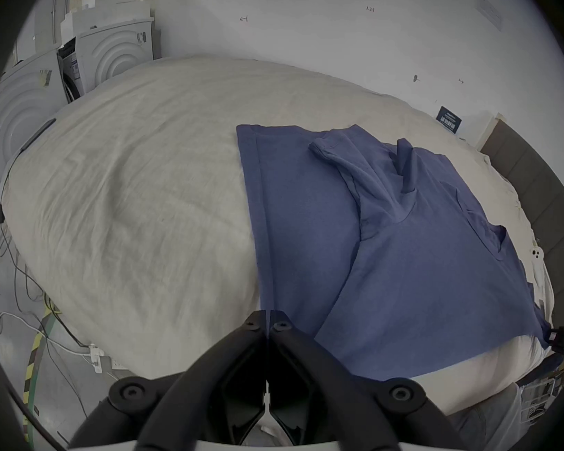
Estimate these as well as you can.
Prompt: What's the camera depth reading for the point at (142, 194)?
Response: ~6.5 inches

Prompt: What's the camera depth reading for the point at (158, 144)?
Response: ~8.5 inches

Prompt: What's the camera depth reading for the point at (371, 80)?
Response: ~31.7 inches

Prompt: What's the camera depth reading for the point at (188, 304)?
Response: ~4.8 inches

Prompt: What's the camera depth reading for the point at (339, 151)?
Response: ~8.8 inches

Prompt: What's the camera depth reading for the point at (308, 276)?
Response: ~5.8 inches

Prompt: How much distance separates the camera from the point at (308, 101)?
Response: ~15.0 inches

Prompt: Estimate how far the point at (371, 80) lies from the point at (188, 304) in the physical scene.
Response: ~48.2 inches

